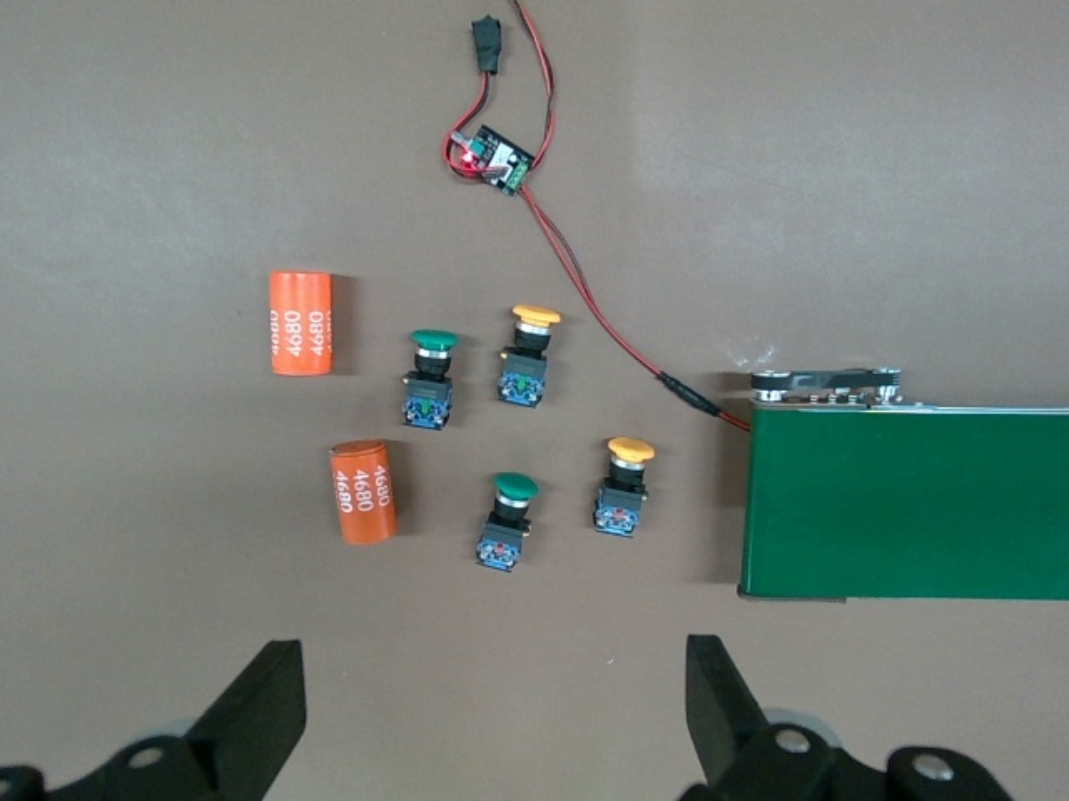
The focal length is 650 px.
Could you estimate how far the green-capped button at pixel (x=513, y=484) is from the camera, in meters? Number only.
0.540
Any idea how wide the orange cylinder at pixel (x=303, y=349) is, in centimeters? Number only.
4.4
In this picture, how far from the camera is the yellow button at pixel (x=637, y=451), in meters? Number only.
0.526
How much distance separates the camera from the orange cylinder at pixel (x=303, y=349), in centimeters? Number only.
50.5
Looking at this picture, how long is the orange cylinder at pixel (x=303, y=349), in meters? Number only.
0.079
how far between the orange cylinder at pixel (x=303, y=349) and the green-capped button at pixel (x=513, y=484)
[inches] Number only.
7.9
